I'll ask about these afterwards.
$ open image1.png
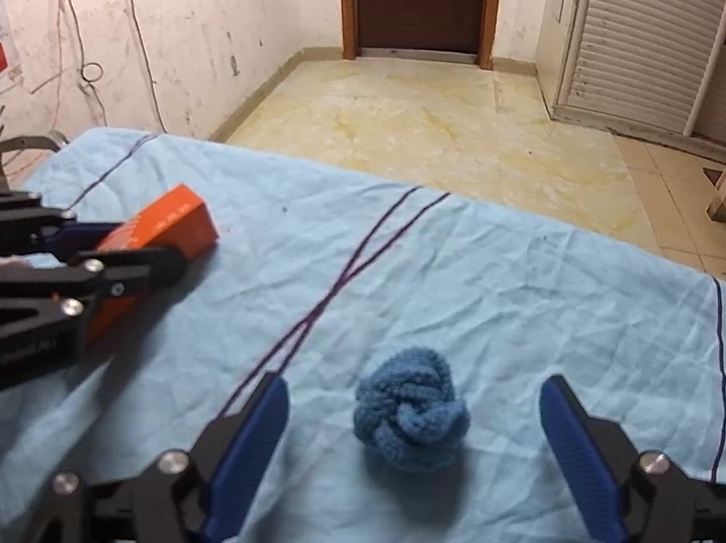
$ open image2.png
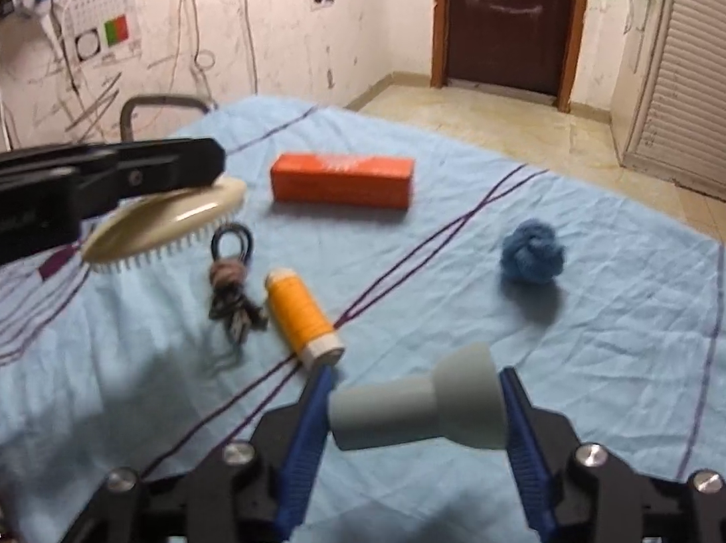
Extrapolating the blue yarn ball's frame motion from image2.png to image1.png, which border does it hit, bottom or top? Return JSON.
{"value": "bottom"}
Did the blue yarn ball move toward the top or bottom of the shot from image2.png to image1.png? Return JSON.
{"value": "bottom"}
